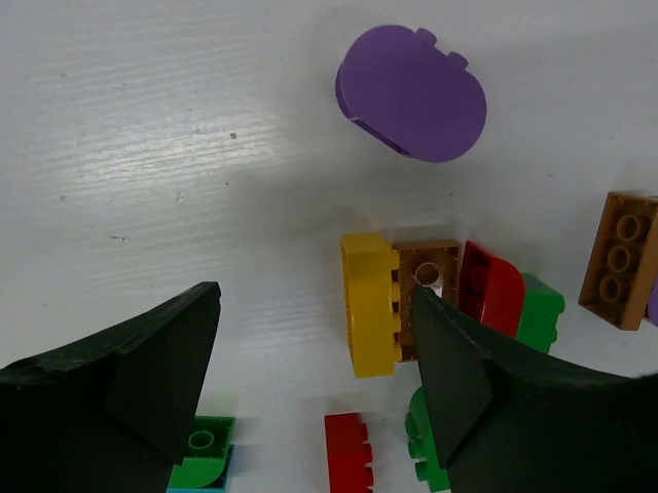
What depth does the camera see point column 78, row 401 at?

Approximately 68 mm.

Does the camera see point column 130, row 413 from a shorter distance than point column 161, row 297? Answer yes or no.

Yes.

Give me the range from the camera to point column 529, row 349.

Approximately 87 mm.

Camera distance of point column 362, row 392?

Approximately 231 mm.

